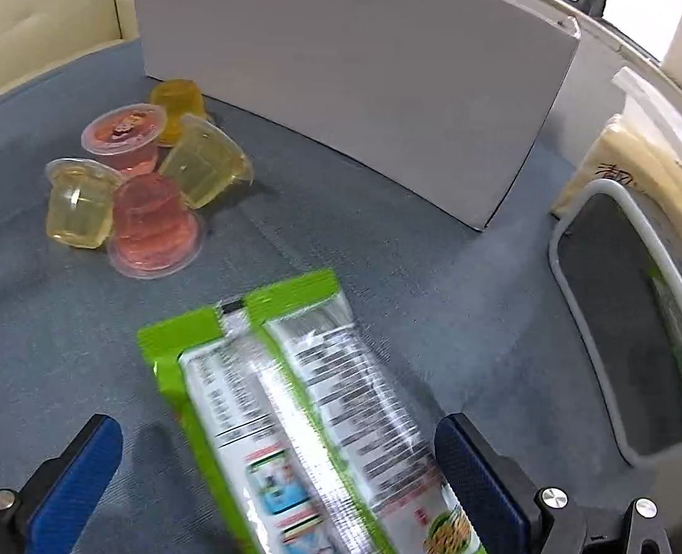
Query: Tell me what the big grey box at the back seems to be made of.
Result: It seems to be made of cardboard.
Query: What is the depth value of the green snack packet at (319,475)? Reply in plain English.
Result: Somewhere near 9.9 centimeters.
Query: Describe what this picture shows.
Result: A gripper's two blue-padded fingers are around a green and white snack packet on a blue-grey cloth, with red and yellow jelly cups, a large grey box and a few other items nearby.
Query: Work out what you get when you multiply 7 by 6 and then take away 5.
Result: The result is 37.
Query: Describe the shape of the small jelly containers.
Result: Small tapered round cups
